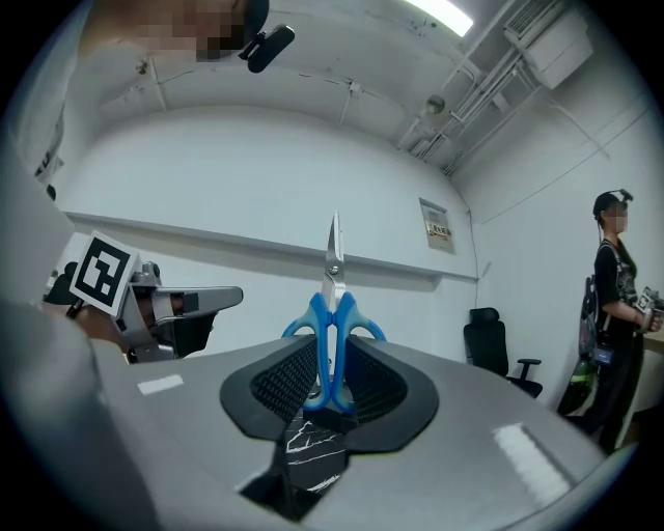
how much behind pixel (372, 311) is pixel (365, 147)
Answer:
About 0.32 meters.
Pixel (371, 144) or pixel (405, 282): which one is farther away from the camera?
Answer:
My answer is pixel (371, 144).
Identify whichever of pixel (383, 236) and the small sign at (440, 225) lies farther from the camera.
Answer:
The small sign at (440, 225) is more distant.
